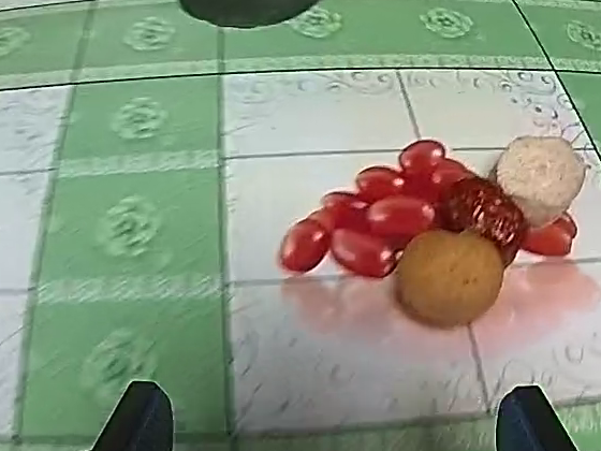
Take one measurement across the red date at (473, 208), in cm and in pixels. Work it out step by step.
Actual span ≈ 2.8 cm
Edges: (444, 194), (527, 234)
Span in pixels = sqrt((527 - 444)^2 + (234 - 194)^2) = 92 px
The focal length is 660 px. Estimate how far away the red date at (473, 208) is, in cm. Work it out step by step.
Depth = focal length * actual span / span in pixels = 660 * 2.8 / 92 = 20.1 cm
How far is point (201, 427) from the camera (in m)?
0.163
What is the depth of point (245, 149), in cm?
22.2
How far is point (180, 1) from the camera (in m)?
0.273
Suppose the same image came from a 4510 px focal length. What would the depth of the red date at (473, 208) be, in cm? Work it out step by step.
Depth = focal length * actual span / span in pixels = 4510 * 2.8 / 92 = 137.3 cm
